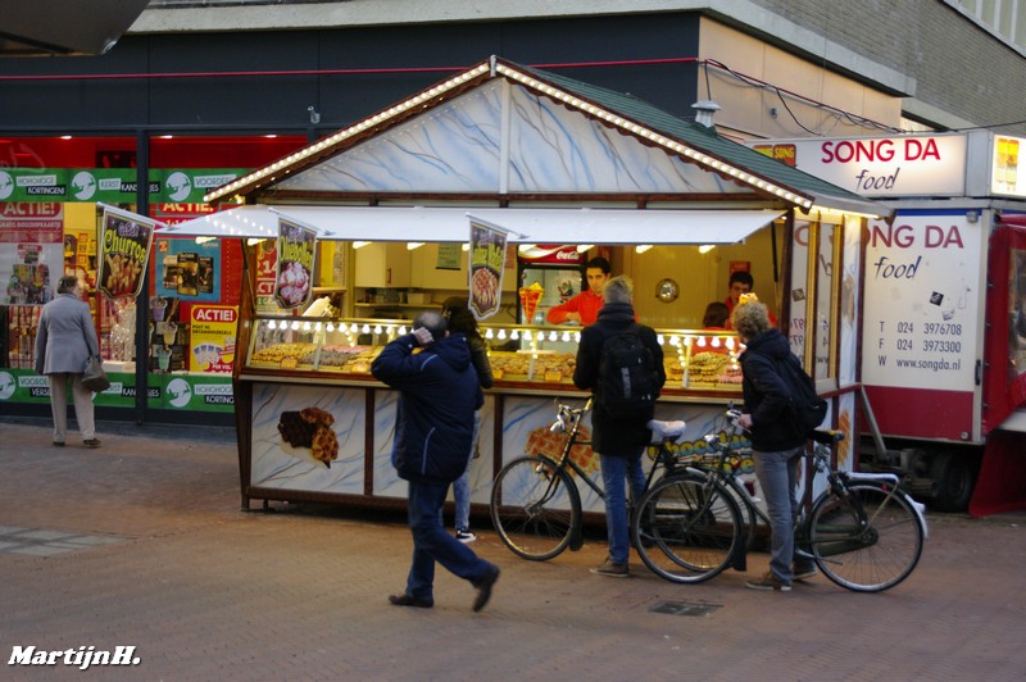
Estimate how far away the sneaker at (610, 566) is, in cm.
1119.2
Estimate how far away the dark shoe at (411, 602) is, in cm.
1006.1
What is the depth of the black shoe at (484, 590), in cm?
996.6
